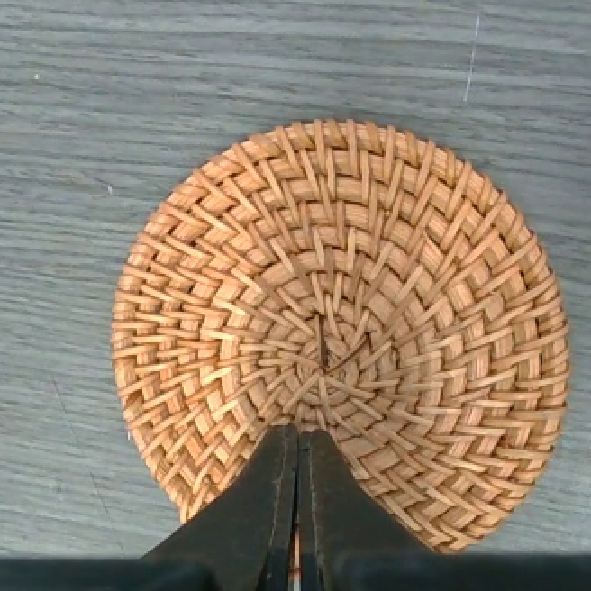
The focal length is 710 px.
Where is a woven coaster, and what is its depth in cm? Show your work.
Pixel: (336, 278)
Edge pixels: (116, 303), (566, 354)
Apparent size = √((566 - 116)² + (354 - 303)²) = 453 px
Real size ≈ 9.4 cm
Depth = focal length · real size / apparent size = 710 · 9.4 / 453 = 14.7 cm
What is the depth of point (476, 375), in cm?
14.4
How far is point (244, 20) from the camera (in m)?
0.144
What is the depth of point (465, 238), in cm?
14.0
